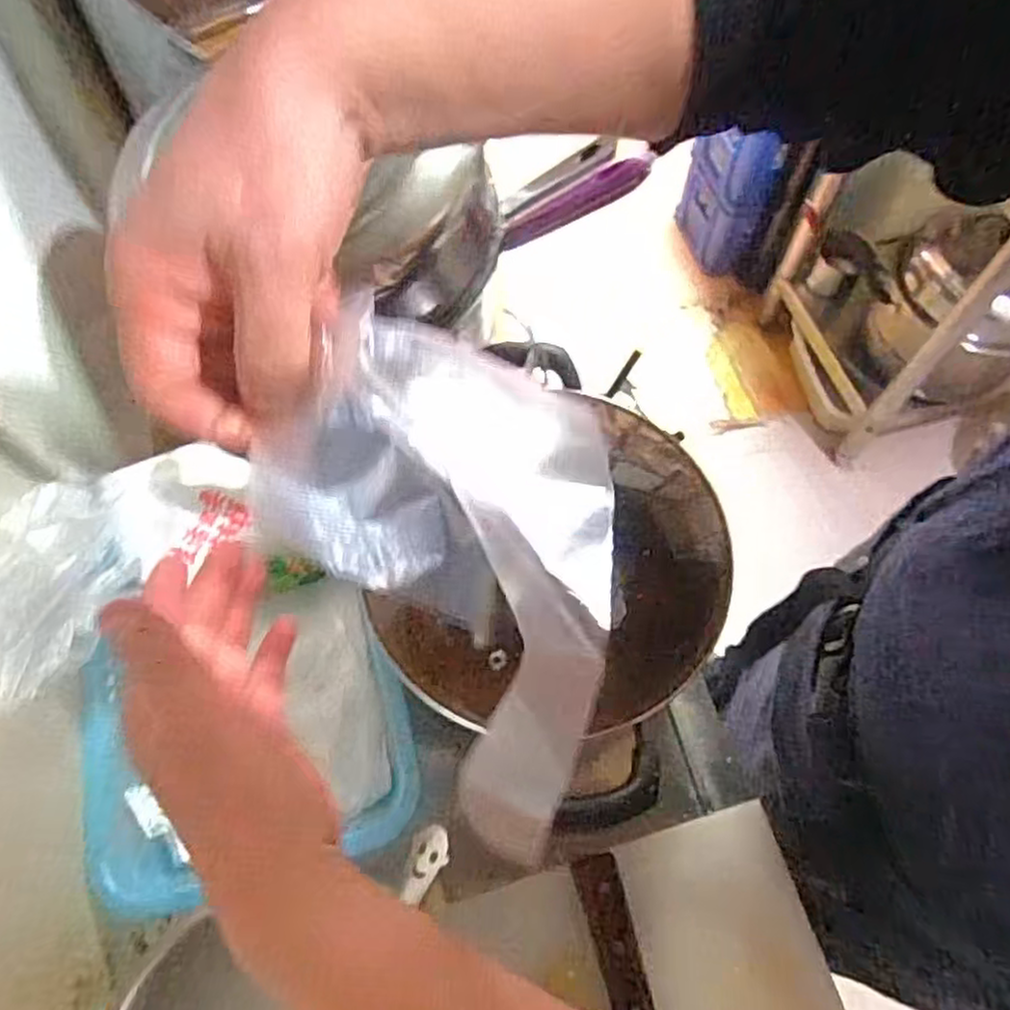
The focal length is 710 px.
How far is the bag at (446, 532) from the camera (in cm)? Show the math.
Edge pixels: (484, 352), (487, 845)
Physical size ≈ 19.0 cm
Apparent size = √((487 - 484)² + (845 - 352)²) = 493 px
Distance = focal length · physical size / apparent size = 710 · 19.0 / 493 = 27.4 cm
